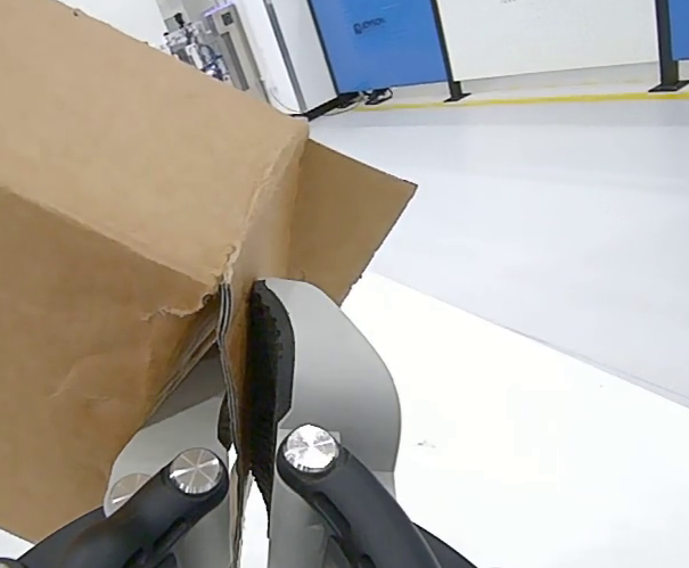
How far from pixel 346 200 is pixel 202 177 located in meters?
0.053

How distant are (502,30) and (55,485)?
377.8cm

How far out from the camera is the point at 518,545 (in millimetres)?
319

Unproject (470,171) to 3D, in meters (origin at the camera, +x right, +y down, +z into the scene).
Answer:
(0.590, -0.544, 2.888)

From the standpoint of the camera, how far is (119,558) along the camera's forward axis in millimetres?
64

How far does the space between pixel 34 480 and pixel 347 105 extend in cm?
491.8

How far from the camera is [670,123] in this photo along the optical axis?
2.626 metres

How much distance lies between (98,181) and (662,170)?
8.397 ft

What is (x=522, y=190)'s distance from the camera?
252.2cm

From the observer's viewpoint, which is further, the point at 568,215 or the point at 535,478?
the point at 568,215

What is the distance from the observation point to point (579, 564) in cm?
30.1

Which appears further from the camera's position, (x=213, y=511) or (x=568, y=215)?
(x=568, y=215)

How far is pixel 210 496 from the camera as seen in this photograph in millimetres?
73

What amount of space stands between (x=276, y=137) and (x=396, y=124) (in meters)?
4.066

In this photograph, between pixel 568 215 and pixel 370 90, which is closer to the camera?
pixel 568 215

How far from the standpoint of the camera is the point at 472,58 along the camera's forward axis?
3666 millimetres

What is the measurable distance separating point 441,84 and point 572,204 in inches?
88.26

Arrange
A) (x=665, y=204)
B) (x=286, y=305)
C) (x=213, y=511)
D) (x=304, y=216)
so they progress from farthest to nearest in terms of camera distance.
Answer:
1. (x=665, y=204)
2. (x=304, y=216)
3. (x=286, y=305)
4. (x=213, y=511)

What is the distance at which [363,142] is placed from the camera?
12.968 feet

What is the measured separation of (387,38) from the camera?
4.038m

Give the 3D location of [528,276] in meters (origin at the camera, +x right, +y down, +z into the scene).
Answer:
(0.588, -0.011, 1.924)

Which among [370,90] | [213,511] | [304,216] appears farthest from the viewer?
[370,90]

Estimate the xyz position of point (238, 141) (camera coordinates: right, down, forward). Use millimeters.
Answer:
(-24, -29, 117)
